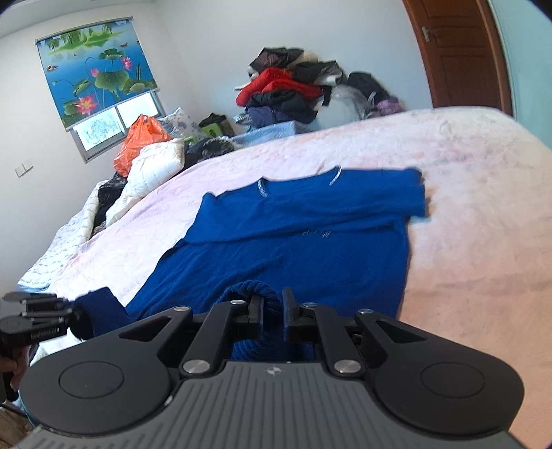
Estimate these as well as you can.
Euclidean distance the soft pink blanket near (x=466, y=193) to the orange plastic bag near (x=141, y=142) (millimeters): 1452
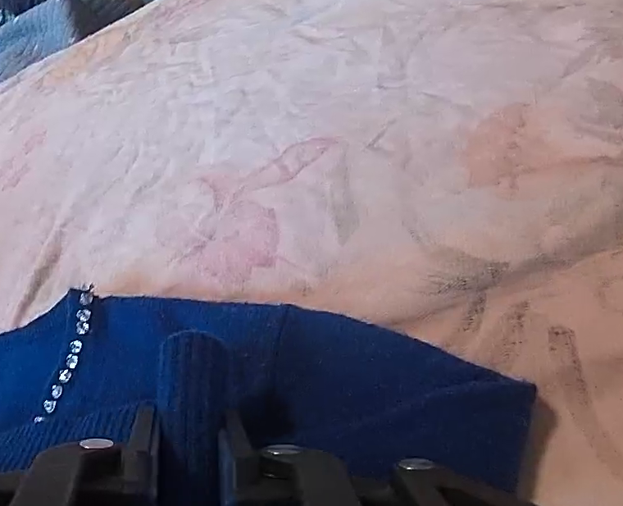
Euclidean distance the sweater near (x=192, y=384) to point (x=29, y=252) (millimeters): 223
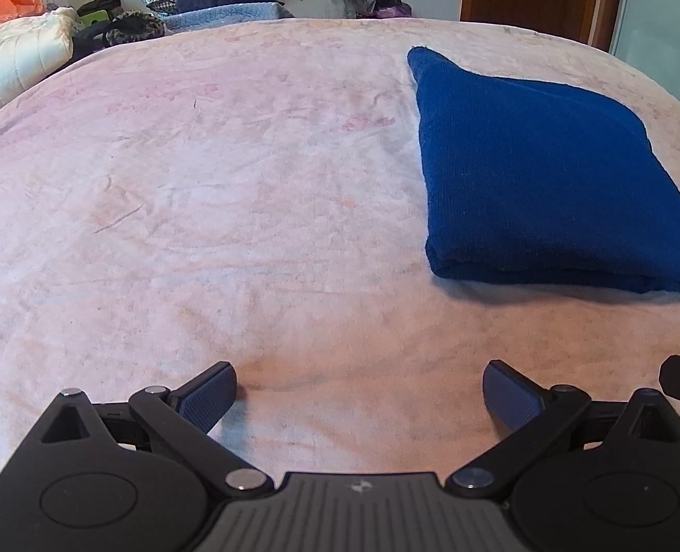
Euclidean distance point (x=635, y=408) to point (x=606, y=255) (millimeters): 128
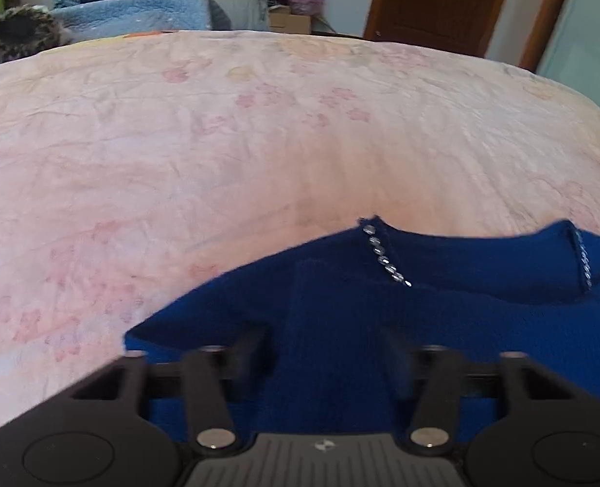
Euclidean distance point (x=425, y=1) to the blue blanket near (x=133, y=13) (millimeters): 2035
